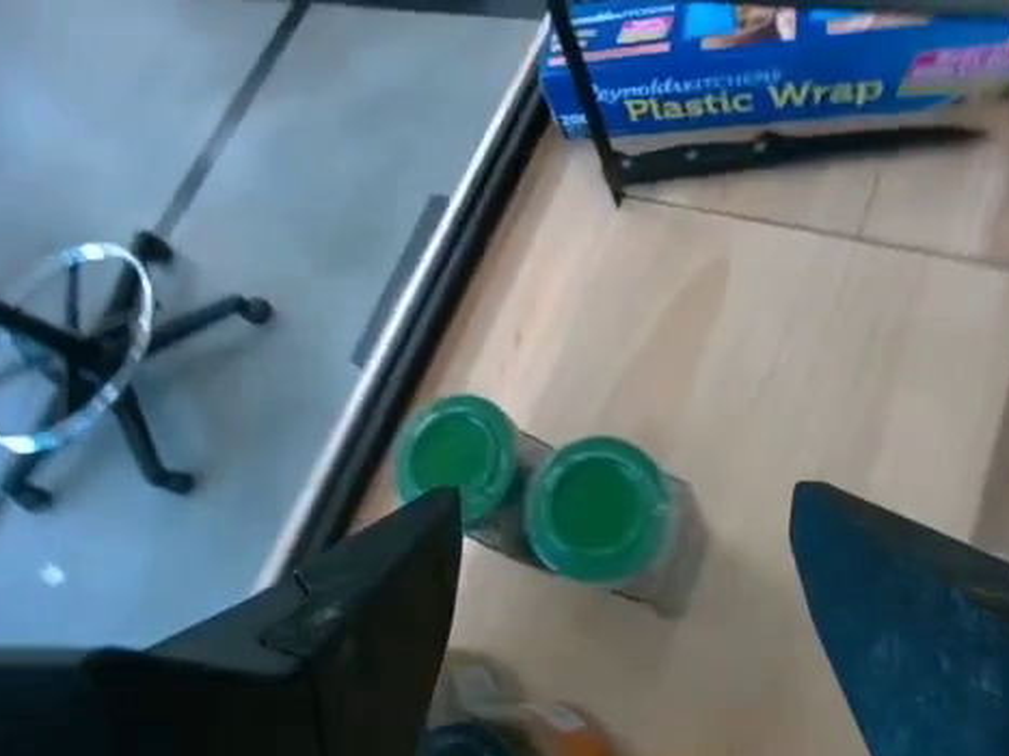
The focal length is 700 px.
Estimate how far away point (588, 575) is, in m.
0.203
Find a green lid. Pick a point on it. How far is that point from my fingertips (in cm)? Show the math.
Where the fingertips would meet: pixel (622, 517), depth ≈ 11.0 cm
Green lid: pixel (599, 497), depth ≈ 20.9 cm
Ahead = object depth - fingertip depth = 20.9 - 11.0 = 9.9 cm
Right of the fingertips ≈ 0.2 cm
Down from the fingertips ≈ 1.2 cm
Straight-line distance = sqrt(ahead^2 + right^2 + down^2) = sqrt(9.9^2 + 0.2^2 + 1.2^2) = 10.0 cm
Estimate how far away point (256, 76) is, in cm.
190.3
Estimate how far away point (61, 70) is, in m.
2.196
